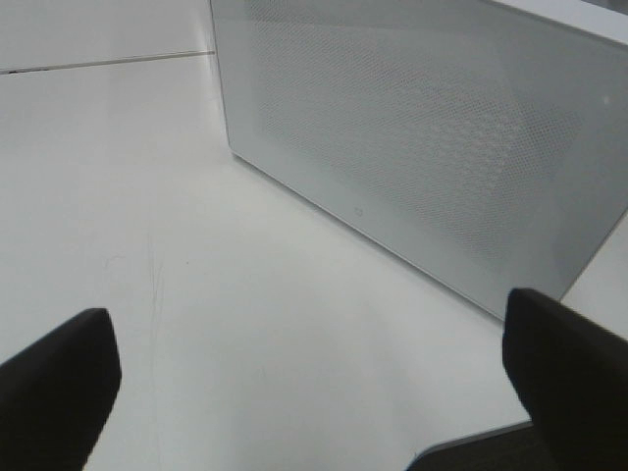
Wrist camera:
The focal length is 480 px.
the spot at (240,192) depth beyond the spot at (464,378)	134 mm
the spot at (109,239) depth beyond the spot at (534,399)	354 mm
the spot at (495,239) depth beyond the spot at (112,356)	232 mm
